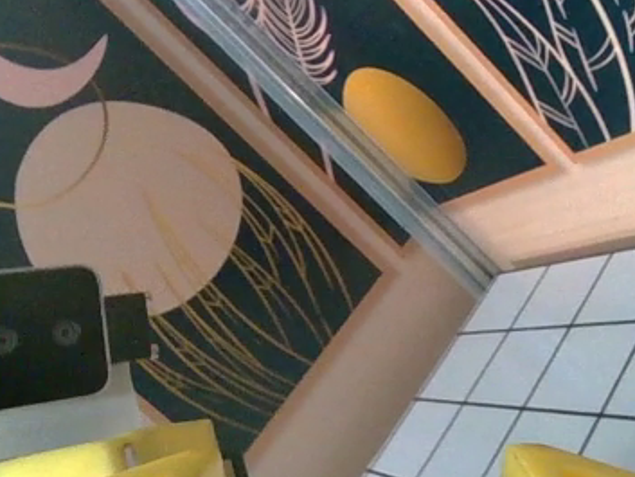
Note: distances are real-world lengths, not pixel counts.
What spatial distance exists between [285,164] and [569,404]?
45.4 centimetres

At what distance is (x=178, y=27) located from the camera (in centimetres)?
87.4

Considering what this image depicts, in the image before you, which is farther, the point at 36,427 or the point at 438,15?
the point at 438,15

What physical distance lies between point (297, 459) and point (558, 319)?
0.342 m

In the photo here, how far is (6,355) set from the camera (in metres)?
0.208

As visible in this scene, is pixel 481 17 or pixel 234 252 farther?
pixel 234 252

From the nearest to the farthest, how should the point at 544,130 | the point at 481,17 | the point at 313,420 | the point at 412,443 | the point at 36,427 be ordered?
the point at 36,427, the point at 481,17, the point at 544,130, the point at 412,443, the point at 313,420

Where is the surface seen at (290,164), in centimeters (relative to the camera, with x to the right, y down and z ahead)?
(-3.4, -9.4, 90.2)

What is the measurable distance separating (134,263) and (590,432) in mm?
509

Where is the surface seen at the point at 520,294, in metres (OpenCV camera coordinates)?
(0.240, 0.066, 0.831)

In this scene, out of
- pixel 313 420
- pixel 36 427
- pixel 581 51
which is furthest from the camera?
pixel 313 420

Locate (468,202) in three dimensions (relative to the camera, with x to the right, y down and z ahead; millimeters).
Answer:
(189, -45, 881)

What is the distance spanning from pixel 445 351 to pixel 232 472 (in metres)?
0.690

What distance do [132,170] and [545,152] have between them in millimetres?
462

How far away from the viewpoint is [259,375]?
0.843 metres

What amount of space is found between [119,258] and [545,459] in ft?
2.517

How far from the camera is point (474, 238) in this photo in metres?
0.935

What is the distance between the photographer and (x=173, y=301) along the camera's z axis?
822mm

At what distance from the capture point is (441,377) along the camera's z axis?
83.6 cm

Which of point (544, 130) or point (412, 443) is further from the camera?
point (412, 443)

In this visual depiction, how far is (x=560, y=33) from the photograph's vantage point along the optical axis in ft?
1.960

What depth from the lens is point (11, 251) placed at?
2.520 feet

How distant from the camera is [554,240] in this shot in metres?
0.821
